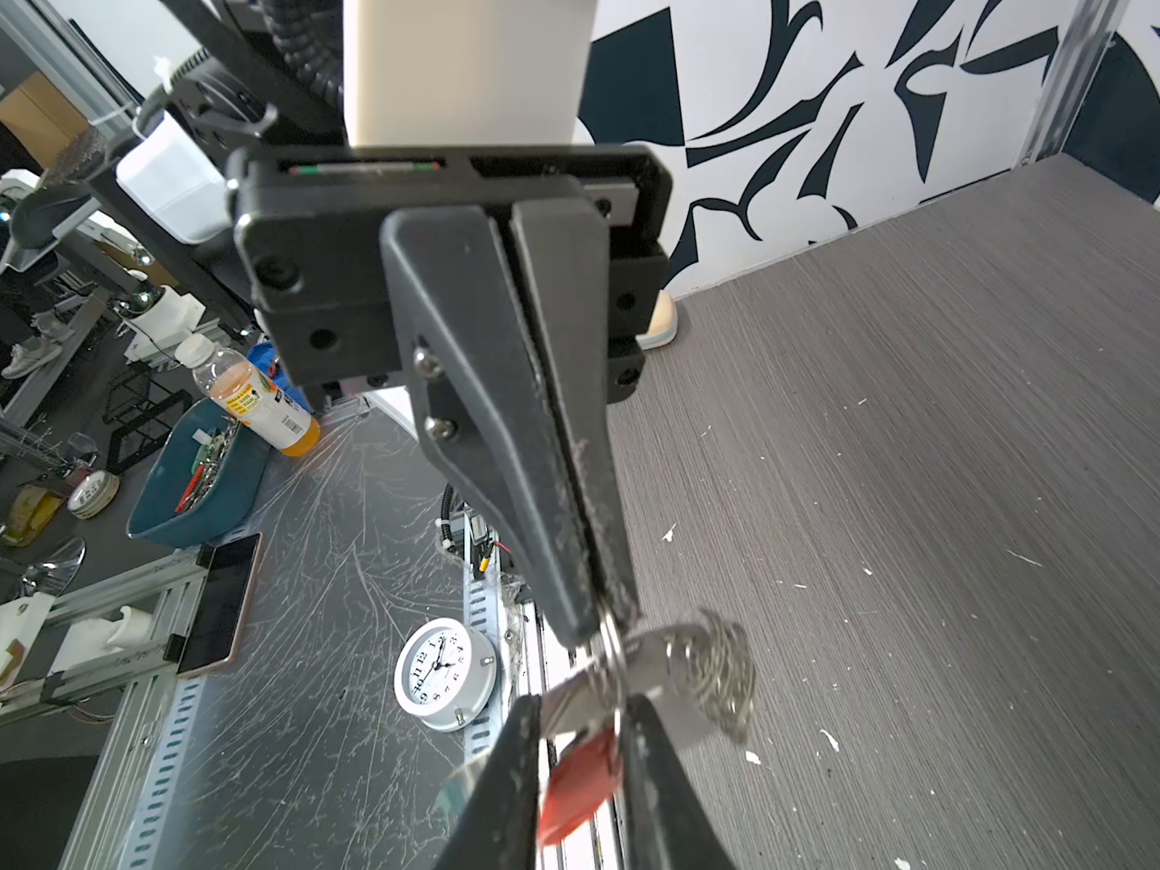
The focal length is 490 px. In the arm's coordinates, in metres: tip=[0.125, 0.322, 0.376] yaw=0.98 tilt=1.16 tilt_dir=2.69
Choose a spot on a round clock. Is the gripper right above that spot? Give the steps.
Round clock: at (444, 675)
Going straight down, the gripper lands at: (723, 818)
Gap right in the picture ~ -0.229 m
Gap up in the picture ~ 0.102 m
Picture right, in the arm's axes = (cos(yaw), sin(yaw)) = (cos(0.98), sin(0.98)) = (0.557, 0.830)
Picture up, in the arm's axes = (-sin(yaw), cos(yaw)) = (-0.830, 0.557)
Move = gap right * picture right + gap up * picture up = -0.229 * (0.557, 0.830) + 0.102 * (-0.830, 0.557) = (-0.212, -0.133) m
Target = tip + move = (0.125, 0.322) + (-0.212, -0.133) = (-0.087, 0.189) m
Length of the move = sqrt((-0.212)**2 + (-0.133)**2) = 0.250 m
Lined up (within 0.02 m)? 0.250 >= 0.02, so no
